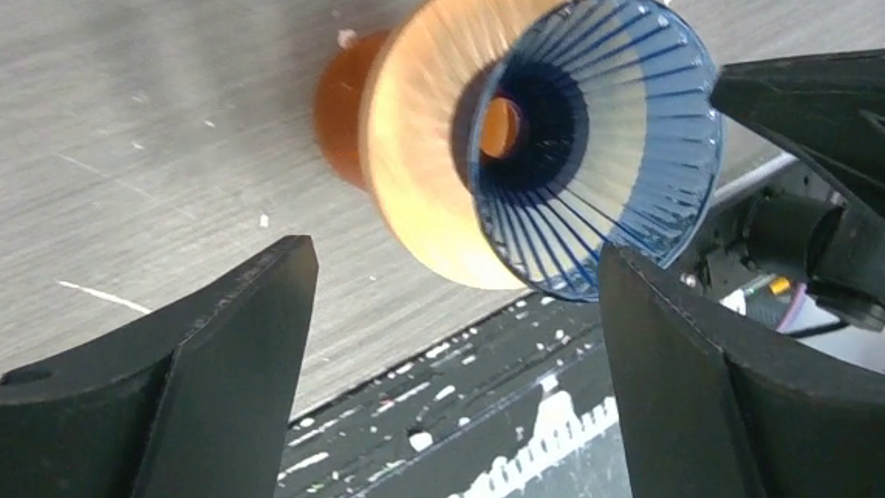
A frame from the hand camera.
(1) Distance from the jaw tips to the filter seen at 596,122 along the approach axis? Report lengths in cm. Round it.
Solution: 10
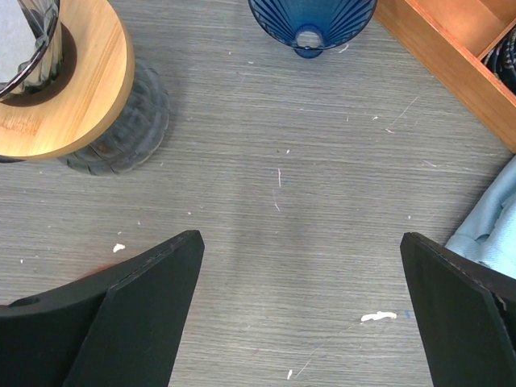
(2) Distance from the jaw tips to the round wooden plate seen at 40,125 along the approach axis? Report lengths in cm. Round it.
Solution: 8
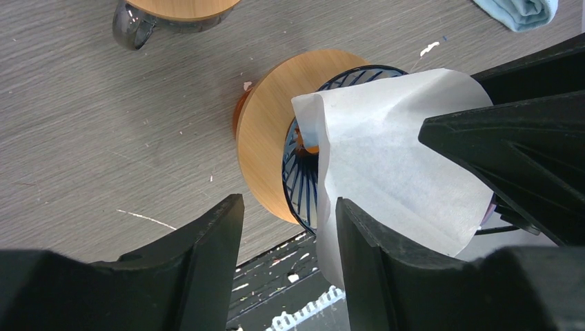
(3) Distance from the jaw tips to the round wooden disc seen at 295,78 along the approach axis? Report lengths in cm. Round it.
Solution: 8
